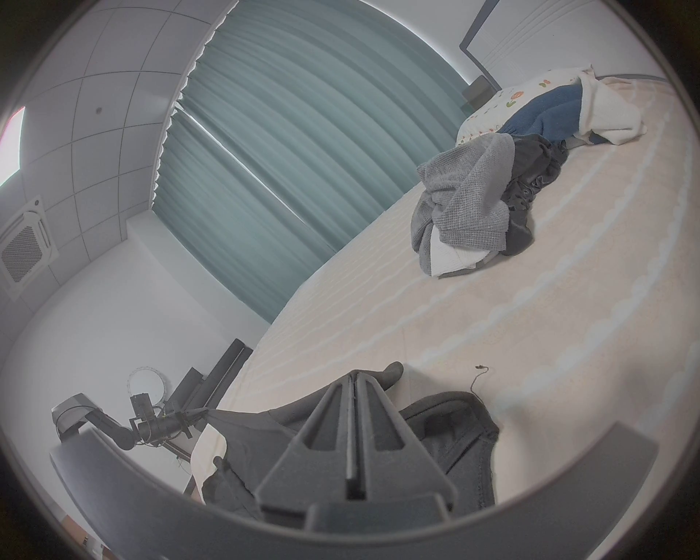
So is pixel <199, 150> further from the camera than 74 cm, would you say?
Yep
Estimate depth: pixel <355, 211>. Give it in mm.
The depth is 1509 mm.
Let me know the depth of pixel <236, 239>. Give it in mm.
Estimated at 1889 mm.
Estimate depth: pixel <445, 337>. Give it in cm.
Around 19.2 cm.
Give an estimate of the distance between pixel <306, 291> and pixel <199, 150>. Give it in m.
Approximately 1.855 m.
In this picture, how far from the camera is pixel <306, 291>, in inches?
Looks like 44.9 in.
